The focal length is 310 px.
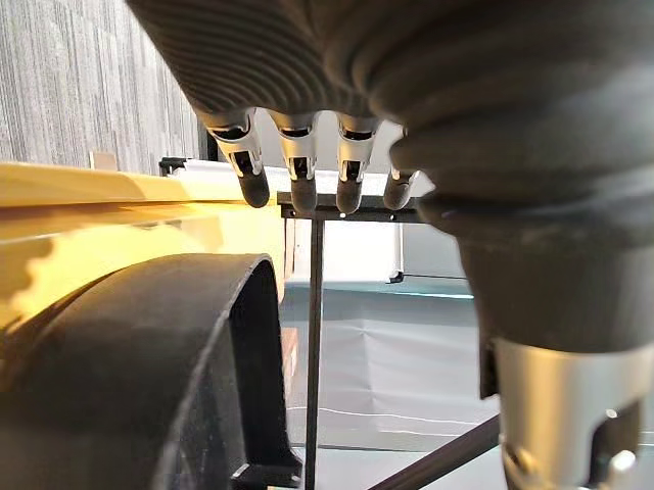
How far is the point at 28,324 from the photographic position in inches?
2.80

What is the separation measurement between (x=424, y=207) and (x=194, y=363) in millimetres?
58

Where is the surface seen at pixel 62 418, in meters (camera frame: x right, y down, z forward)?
(-0.047, 0.028, 0.053)

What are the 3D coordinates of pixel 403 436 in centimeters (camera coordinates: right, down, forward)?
(21.4, 58.1, 100.5)

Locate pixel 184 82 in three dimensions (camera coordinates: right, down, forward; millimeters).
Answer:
(-41, -47, 84)

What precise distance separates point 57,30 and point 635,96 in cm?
109.3

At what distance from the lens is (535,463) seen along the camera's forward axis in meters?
0.067

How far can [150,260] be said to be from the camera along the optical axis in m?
0.098

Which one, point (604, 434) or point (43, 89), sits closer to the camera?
point (604, 434)

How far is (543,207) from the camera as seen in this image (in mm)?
48

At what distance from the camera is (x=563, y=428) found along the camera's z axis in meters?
0.062

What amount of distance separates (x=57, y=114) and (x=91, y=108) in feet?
0.374

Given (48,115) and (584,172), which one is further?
(48,115)

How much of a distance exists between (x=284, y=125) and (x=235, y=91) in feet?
0.120

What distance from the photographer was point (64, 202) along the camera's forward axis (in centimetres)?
9.0

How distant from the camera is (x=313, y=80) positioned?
3.08 inches

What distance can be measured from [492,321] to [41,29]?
1.055m

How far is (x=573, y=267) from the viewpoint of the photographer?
49 mm

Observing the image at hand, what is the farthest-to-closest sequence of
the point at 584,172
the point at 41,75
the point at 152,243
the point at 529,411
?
1. the point at 41,75
2. the point at 152,243
3. the point at 529,411
4. the point at 584,172

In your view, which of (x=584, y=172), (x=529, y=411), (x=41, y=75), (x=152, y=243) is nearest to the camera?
(x=584, y=172)

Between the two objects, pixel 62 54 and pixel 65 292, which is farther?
pixel 62 54

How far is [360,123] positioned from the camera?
121mm

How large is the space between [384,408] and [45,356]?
3.955 feet
